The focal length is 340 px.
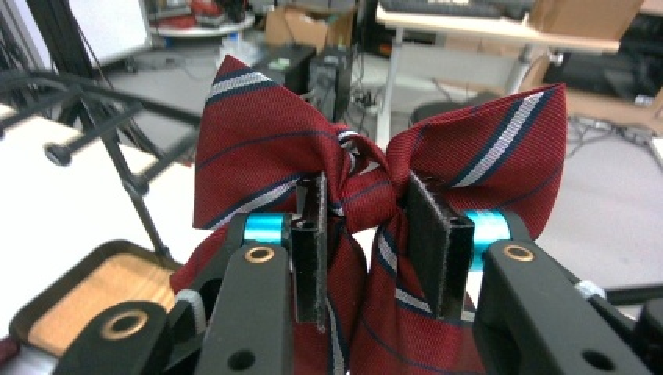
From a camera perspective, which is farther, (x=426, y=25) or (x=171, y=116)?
(x=426, y=25)

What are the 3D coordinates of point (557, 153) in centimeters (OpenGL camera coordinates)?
(6.1, 0.9, -9.0)

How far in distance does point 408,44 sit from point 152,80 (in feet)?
5.007

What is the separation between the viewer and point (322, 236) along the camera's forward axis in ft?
0.239

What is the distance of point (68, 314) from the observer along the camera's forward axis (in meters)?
0.269

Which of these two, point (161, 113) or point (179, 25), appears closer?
point (161, 113)

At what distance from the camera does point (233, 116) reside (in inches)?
3.78

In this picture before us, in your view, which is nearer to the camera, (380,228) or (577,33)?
(380,228)

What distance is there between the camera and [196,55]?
242.0 centimetres

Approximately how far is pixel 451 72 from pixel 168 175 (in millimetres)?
1534

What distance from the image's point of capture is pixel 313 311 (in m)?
0.077

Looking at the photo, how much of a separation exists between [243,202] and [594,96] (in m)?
2.476

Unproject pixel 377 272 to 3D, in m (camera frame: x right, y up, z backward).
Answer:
(0.014, -0.025, -0.099)

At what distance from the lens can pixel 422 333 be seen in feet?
0.306

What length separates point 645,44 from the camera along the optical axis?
1.739 metres

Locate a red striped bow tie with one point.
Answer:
(368,157)

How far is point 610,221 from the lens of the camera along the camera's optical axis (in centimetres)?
152.1

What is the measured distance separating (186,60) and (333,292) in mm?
2620
